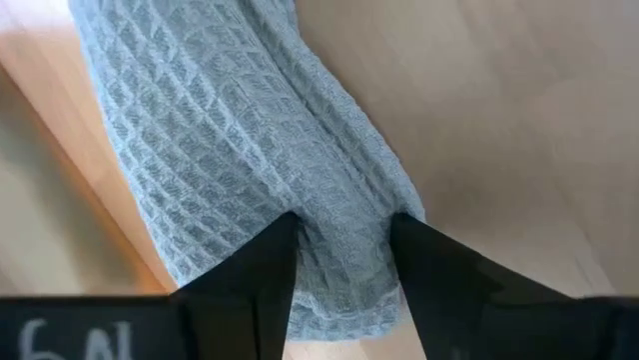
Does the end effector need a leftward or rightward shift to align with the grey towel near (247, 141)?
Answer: left
